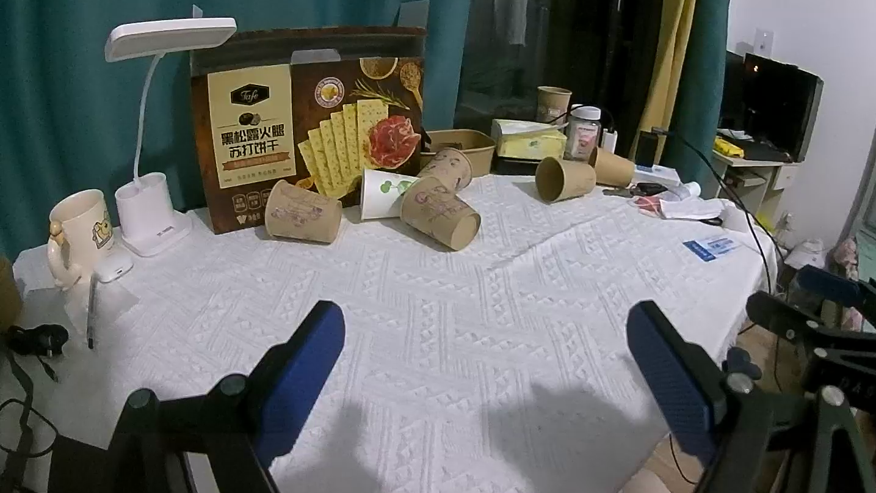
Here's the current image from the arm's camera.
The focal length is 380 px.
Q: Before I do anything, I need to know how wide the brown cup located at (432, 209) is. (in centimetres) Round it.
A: The brown cup located at (432, 209) measures 6 cm across.
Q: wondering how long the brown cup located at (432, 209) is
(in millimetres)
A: The longest visible dimension of the brown cup located at (432, 209) is 100 mm.
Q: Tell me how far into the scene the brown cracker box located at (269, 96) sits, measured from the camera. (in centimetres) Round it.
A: The brown cracker box located at (269, 96) appears at a camera distance of 40 cm.
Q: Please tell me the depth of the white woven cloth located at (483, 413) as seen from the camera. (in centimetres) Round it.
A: From where the picture was taken, the white woven cloth located at (483, 413) is about 26 cm away.
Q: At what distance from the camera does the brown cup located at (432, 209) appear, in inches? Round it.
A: The distance from the camera to the brown cup located at (432, 209) is 18 in.
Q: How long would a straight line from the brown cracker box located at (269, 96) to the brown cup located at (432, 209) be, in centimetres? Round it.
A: Measured in 3D, the distance from the brown cracker box located at (269, 96) to the brown cup located at (432, 209) is 25 cm.
